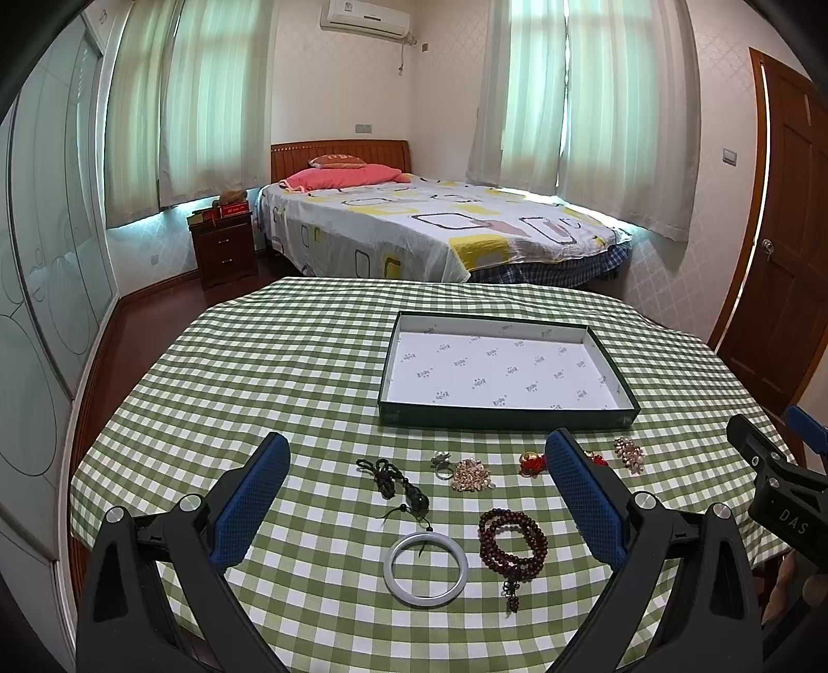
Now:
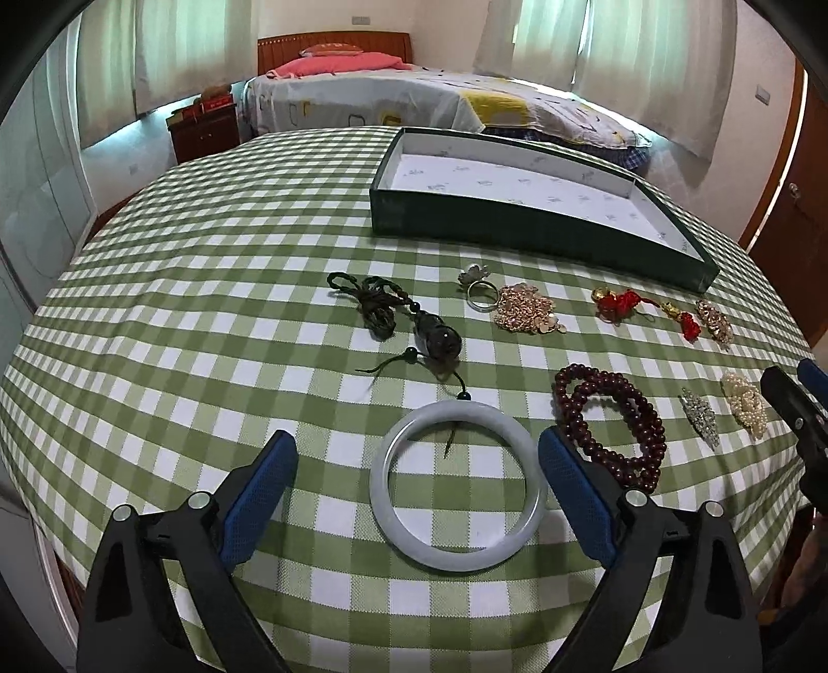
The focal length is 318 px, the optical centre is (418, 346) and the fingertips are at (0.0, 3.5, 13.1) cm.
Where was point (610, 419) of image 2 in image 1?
[514, 537]
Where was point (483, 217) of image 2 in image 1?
[451, 415]
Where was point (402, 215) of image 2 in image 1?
[398, 413]
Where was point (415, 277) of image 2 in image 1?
[406, 458]
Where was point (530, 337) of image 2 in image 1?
[471, 494]
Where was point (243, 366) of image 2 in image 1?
[312, 510]
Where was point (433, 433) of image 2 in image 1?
[413, 546]
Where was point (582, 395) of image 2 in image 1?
[496, 526]
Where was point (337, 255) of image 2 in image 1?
[359, 440]
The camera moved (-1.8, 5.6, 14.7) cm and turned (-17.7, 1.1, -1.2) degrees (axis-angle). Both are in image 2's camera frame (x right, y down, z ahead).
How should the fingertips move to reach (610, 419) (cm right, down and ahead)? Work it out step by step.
Match in image 1: (514, 537)
Lens distortion: significant, but it mostly cancels in the depth
With the camera's turn undone = (514, 537) rotated by (17.7, -1.1, 1.2) degrees = (494, 422)
Disparity in x = 494 − 610 = -116 px
Pixels from centre = 494 − 418 = 76 px
Depth = (focal length × move right − pixels from centre × move ahead) ÷ disparity = (318 × (-1.8) − 76 × 14.7) ÷ (-116) = (-572.4 − 1117.2) ÷ (-116) = -1689.6 ÷ (-116) = 14.6 cm
Right of the camera ≈ 10.4 cm
Down from the camera ≈ 3.9 cm
Offset = (right, down, depth) − fingertips = (10.4, 3.9, 14.6) − (0.0, 3.5, 13.1) = (10.4, 0.4, 1.5) cm
Is that point where the fingertips would close? no
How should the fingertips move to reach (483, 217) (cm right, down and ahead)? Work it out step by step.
Match in image 1: (451, 415)
Lens distortion: too large to triangulate
Depth ≈ 20.1 cm
Right of the camera ≈ 4.4 cm
Down from the camera ≈ -8.8 cm
Offset = (right, down, depth) − fingertips = (4.4, -8.8, 20.1) − (0.0, 3.5, 13.1) = (4.4, -12.3, 7.0) cm
Is that point where the fingertips would close? no
